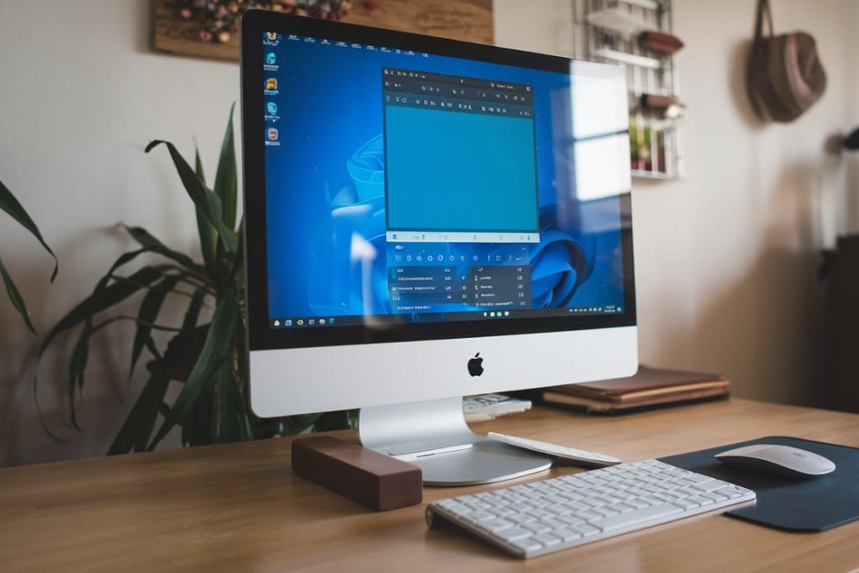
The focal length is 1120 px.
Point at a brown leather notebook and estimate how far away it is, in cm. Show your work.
Position in the image: (640, 390)
Edge pixels: (542, 398), (727, 384)
Span in the image = sqrt((727 - 542)^2 + (398 - 384)^2) = 186 px
True span ≈ 23.1 cm
Depth = focal length * true span / span in the image = 1120 * 23.1 / 186 = 139.1 cm
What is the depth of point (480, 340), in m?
1.078
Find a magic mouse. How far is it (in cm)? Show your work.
Position in the image: (777, 460)
Edge pixels: (714, 454), (833, 466)
Span in the image = sqrt((833 - 714)^2 + (466 - 454)^2) = 120 px
True span ≈ 10.6 cm
Depth = focal length * true span / span in the image = 1120 * 10.6 / 120 = 98.9 cm
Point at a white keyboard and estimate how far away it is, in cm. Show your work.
Position in the image: (584, 506)
Edge pixels: (428, 524), (755, 493)
Span in the image = sqrt((755 - 428)^2 + (524 - 493)^2) = 328 px
True span ≈ 25.8 cm
Depth = focal length * true span / span in the image = 1120 * 25.8 / 328 = 88.1 cm
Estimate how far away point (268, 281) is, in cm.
98.7
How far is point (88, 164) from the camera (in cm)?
133.6
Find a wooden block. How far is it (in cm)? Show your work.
Position in the image: (357, 472)
Edge pixels: (293, 450), (422, 495)
Span in the image = sqrt((422 - 293)^2 + (495 - 450)^2) = 137 px
True span ≈ 11.7 cm
Depth = focal length * true span / span in the image = 1120 * 11.7 / 137 = 95.6 cm
